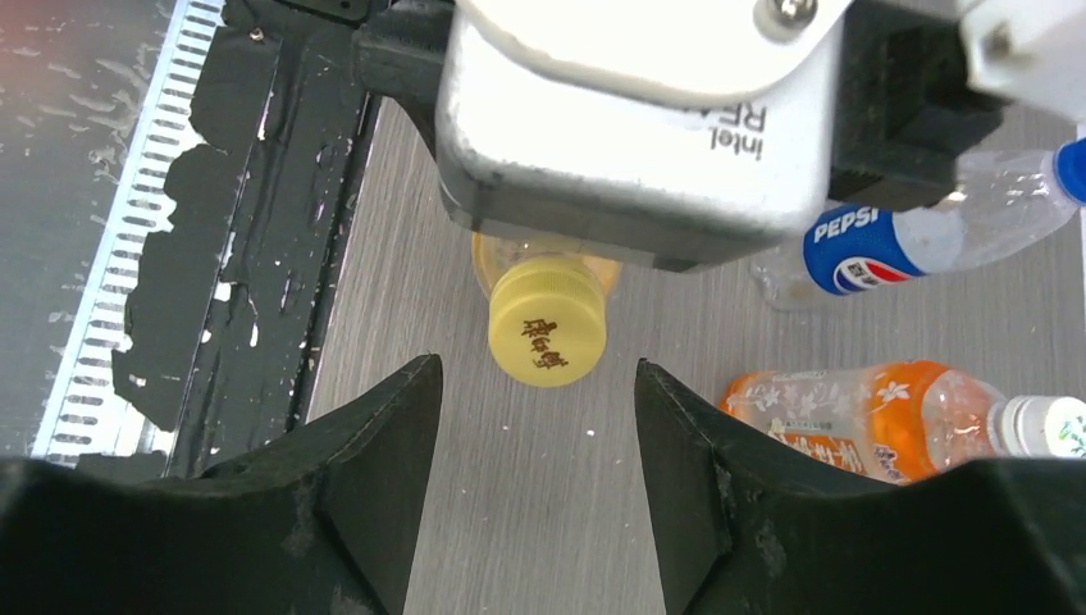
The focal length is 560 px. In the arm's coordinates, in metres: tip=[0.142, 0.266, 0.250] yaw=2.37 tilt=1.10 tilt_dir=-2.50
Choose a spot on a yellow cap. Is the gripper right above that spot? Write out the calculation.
Yellow cap: pixel (548, 326)
Going straight down, the gripper lands at: (534, 371)
Offset right in the image ≈ -0.001 m
Offset up in the image ≈ 0.010 m
Image right, in the arm's axes = (cos(yaw), sin(yaw)) = (cos(2.37), sin(2.37)) = (-0.717, 0.697)
Image up, in the arm's axes = (-sin(yaw), cos(yaw)) = (-0.697, -0.717)
Move = offset right · image right + offset up · image up = -0.001 · (-0.717, 0.697) + 0.010 · (-0.697, -0.717) = (-0.006, -0.008) m
Goal = tip + move = (0.142, 0.266) + (-0.006, -0.008) = (0.136, 0.258) m
Length of the move = √((-0.006)² + (-0.008)²) = 0.010 m
Lined up (within 0.02 m)? 0.010 < 0.02, so yes
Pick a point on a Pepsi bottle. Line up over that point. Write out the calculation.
Pepsi bottle: pixel (868, 249)
Going straight down, the gripper lands at: (534, 371)
Offset right in the image ≈ 0.247 m
Offset up in the image ≈ 0.091 m
Image right, in the arm's axes = (cos(yaw), sin(yaw)) = (cos(2.37), sin(2.37)) = (-0.717, 0.697)
Image up, in the arm's axes = (-sin(yaw), cos(yaw)) = (-0.697, -0.717)
Move = offset right · image right + offset up · image up = 0.247 · (-0.717, 0.697) + 0.091 · (-0.697, -0.717) = (-0.241, 0.107) m
Goal = tip + move = (0.142, 0.266) + (-0.241, 0.107) = (-0.099, 0.373) m
Length of the move = √((-0.241)² + 0.107²) = 0.264 m
Lined up before moving (within 0.02 m)? 0.264 ≥ 0.02, so no
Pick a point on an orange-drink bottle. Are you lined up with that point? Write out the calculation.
Orange-drink bottle: pixel (899, 419)
Going straight down, the gripper lands at: (534, 371)
Offset right in the image ≈ 0.203 m
Offset up in the image ≈ -0.013 m
Image right, in the arm's axes = (cos(yaw), sin(yaw)) = (cos(2.37), sin(2.37)) = (-0.717, 0.697)
Image up, in the arm's axes = (-sin(yaw), cos(yaw)) = (-0.697, -0.717)
Move = offset right · image right + offset up · image up = 0.203 · (-0.717, 0.697) + (-0.013) · (-0.697, -0.717) = (-0.136, 0.151) m
Goal = tip + move = (0.142, 0.266) + (-0.136, 0.151) = (0.006, 0.417) m
Length of the move = √((-0.136)² + 0.151²) = 0.203 m
Lined up (within 0.02 m)? 0.203 ≥ 0.02, so no
